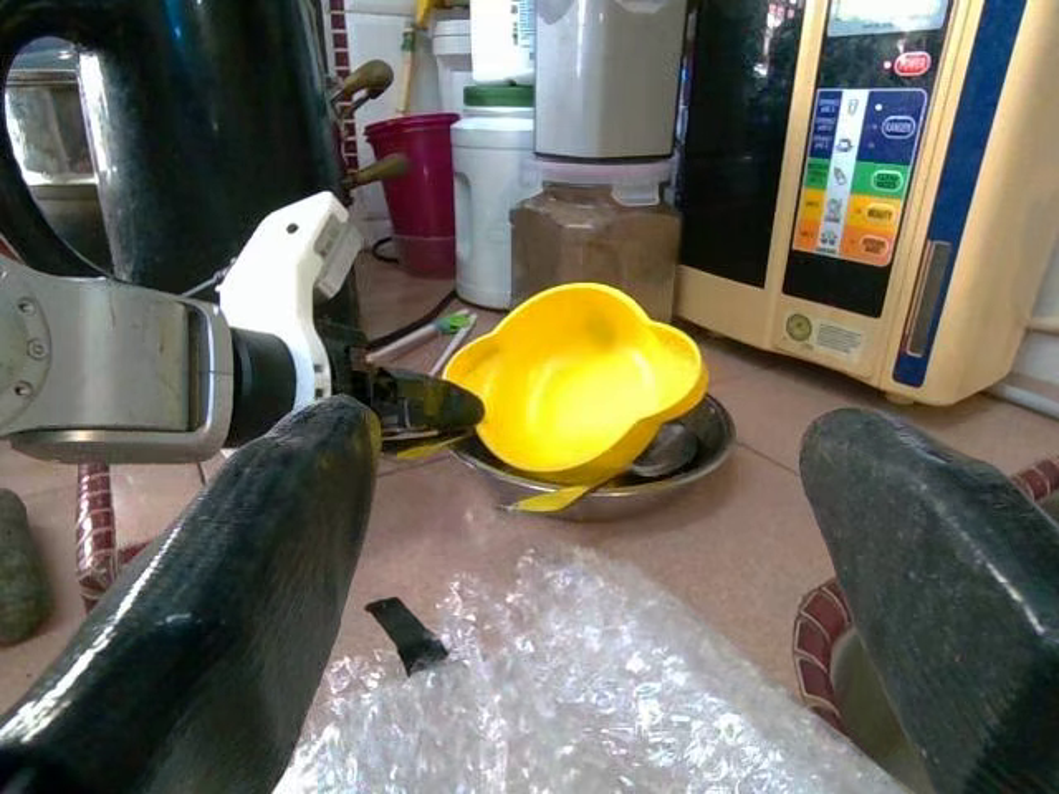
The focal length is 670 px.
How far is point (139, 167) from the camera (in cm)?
38.3
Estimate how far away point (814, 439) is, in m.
0.098
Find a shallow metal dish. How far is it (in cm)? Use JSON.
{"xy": [631, 495], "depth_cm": 31.8}
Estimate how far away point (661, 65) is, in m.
0.493
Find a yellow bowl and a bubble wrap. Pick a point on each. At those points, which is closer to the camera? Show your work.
Yellow bowl: pixel (579, 379), depth: about 36.7 cm
Bubble wrap: pixel (583, 682), depth: about 20.1 cm
Comparison: 20.1 < 36.7
Closer: bubble wrap
